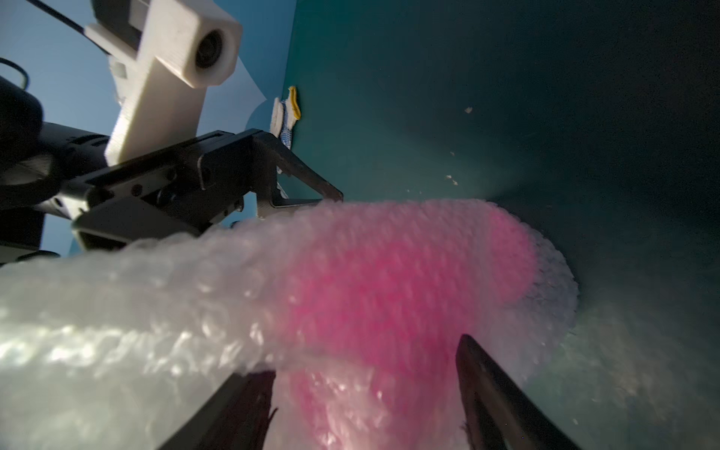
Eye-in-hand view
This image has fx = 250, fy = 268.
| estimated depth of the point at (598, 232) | 16.2 centimetres |
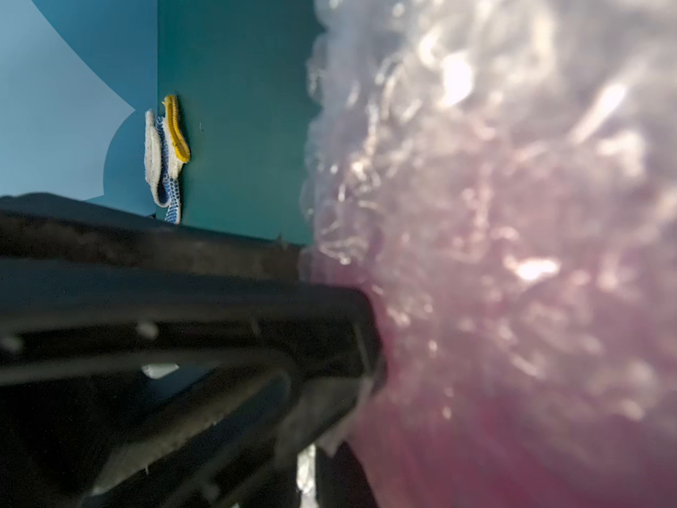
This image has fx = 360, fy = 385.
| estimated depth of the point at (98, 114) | 42.2 centimetres |
